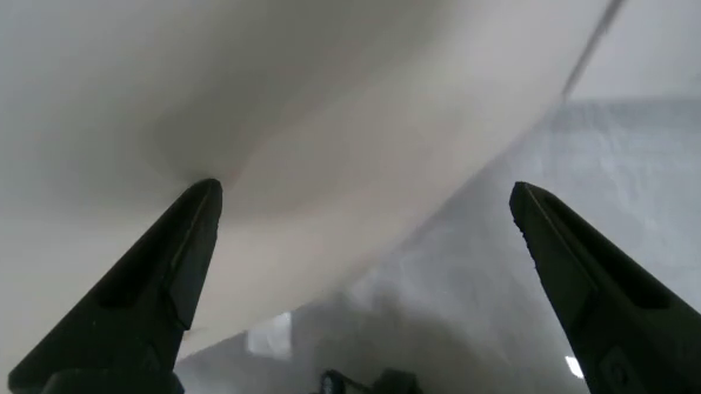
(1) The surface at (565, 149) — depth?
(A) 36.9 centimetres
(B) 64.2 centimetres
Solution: B
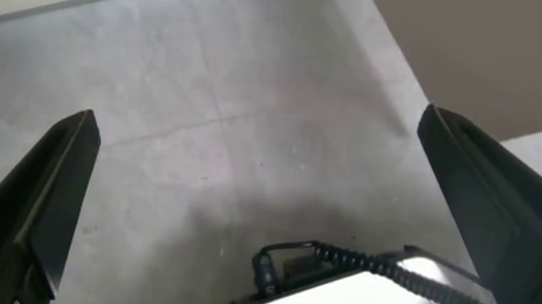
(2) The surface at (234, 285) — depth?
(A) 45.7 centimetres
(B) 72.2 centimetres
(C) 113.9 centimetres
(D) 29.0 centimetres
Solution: B
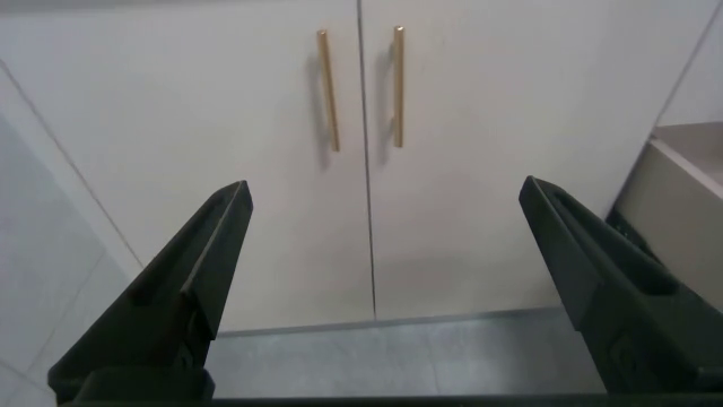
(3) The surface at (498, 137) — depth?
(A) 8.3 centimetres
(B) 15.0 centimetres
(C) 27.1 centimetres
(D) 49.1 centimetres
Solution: D
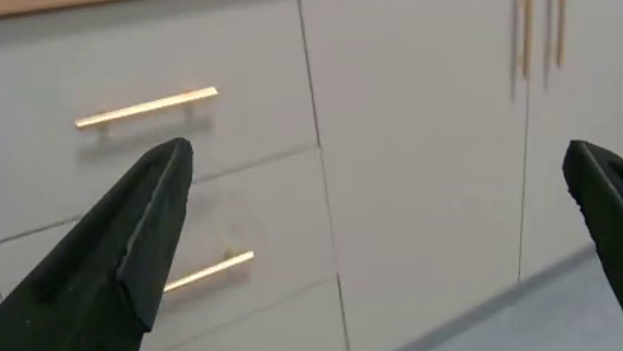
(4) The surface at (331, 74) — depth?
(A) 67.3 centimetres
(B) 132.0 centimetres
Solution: A
